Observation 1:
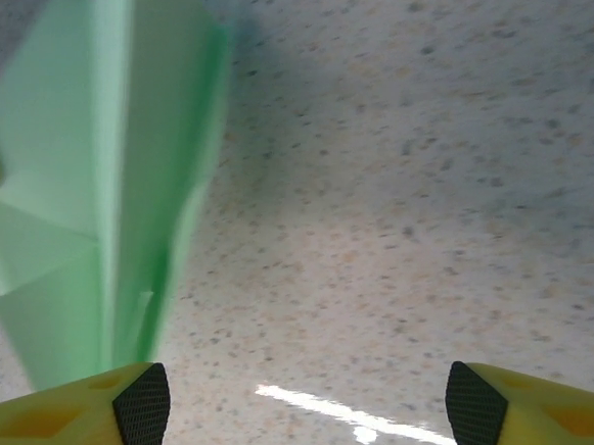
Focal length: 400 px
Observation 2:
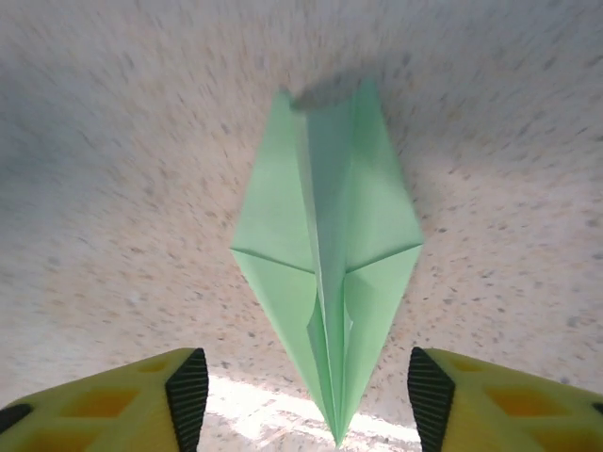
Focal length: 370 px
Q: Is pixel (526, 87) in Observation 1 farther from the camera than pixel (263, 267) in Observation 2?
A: Nope
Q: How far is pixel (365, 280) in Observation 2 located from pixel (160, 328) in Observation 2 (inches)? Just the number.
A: 5.3
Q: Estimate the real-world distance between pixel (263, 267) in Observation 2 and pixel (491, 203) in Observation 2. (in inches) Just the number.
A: 5.2
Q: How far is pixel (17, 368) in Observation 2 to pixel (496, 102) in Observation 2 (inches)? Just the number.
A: 13.8
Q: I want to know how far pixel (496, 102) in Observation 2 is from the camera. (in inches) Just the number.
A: 7.6
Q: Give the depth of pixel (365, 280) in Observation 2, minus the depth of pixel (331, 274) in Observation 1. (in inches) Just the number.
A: 1.1
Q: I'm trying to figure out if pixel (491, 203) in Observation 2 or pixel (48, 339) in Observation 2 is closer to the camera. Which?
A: pixel (491, 203) in Observation 2
